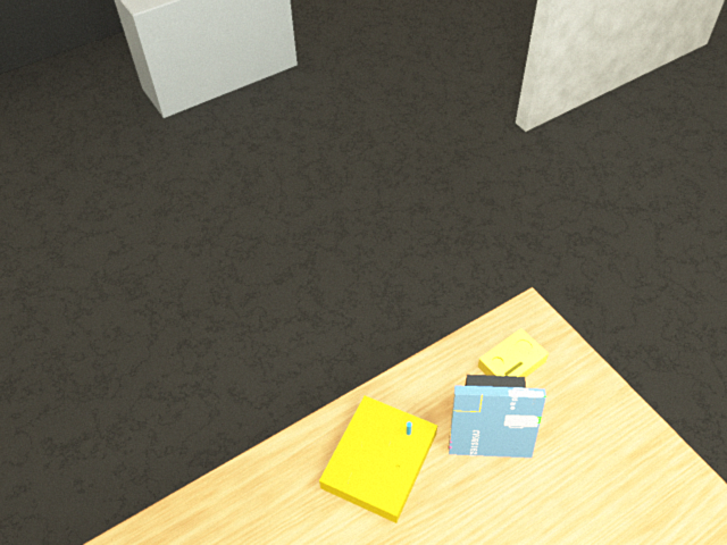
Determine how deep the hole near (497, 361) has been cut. 0.5 centimetres
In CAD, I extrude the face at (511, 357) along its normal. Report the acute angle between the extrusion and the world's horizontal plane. 88°
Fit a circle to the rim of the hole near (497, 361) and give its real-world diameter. 2.0 centimetres
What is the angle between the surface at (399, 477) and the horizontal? 0°
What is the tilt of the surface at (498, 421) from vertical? 11°
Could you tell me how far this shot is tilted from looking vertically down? 38°
